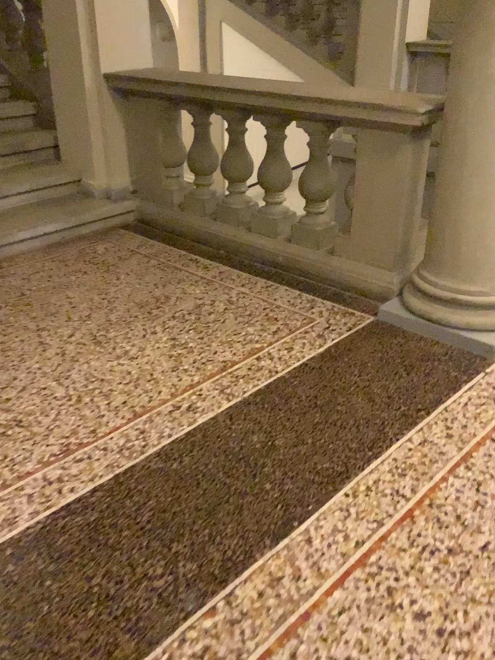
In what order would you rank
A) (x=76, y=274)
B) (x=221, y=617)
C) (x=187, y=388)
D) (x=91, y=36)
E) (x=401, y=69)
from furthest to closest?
(x=91, y=36), (x=76, y=274), (x=401, y=69), (x=187, y=388), (x=221, y=617)

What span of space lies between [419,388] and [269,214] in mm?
1420

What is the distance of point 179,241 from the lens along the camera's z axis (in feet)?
12.2

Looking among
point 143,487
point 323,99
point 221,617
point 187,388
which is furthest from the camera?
point 323,99

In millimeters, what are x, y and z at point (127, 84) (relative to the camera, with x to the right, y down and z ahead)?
(-657, -1347, 3535)

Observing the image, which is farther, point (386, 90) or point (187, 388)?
point (386, 90)

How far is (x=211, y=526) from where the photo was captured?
173 cm

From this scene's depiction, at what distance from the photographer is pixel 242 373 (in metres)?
2.43

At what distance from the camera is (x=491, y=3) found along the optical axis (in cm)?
215

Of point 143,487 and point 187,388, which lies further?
point 187,388

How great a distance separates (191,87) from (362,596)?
2664mm

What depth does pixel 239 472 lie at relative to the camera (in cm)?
193

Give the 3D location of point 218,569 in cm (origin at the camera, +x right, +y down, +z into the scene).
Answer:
(-7, 60, 160)

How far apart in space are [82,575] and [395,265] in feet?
6.08

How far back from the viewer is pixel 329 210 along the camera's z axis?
307 cm

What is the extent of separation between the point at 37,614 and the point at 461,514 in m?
1.13

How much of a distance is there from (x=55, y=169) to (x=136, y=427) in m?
2.51

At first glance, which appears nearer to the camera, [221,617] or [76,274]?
[221,617]

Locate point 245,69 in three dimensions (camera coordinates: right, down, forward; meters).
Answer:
(-0.01, -1.34, 3.33)

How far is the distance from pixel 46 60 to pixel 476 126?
2.74m

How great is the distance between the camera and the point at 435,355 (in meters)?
2.56

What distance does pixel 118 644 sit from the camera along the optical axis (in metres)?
1.40

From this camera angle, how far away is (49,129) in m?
4.37
